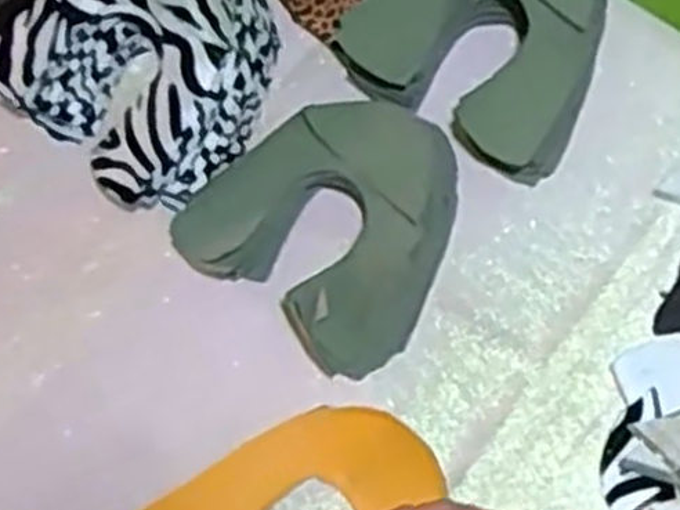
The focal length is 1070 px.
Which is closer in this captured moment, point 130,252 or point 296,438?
point 296,438

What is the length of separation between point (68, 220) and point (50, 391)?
121 mm

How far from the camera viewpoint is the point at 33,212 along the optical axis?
2.429 feet

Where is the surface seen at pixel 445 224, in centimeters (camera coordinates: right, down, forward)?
(7.0, -2.0, 70.8)

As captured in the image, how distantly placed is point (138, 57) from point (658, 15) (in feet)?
1.233

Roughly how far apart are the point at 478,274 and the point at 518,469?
13.1 cm

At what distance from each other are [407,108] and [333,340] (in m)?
0.176

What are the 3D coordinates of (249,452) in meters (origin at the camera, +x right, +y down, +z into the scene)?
(-0.056, 0.123, 0.667)

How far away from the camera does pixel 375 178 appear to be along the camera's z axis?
71.5 cm

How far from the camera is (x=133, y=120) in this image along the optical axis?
712 mm

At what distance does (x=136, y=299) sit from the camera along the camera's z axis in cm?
72.2

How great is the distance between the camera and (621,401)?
2.213ft

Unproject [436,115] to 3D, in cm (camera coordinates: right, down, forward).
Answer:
(6.9, -10.1, 77.1)

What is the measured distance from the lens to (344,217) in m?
0.757

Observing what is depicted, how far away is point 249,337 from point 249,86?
0.176 meters

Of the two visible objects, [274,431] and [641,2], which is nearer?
[274,431]

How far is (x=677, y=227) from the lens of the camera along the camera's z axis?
720 mm

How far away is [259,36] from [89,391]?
10.63 inches

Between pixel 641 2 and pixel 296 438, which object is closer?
pixel 296 438

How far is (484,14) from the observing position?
77.2 centimetres

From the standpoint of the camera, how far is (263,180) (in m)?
0.712
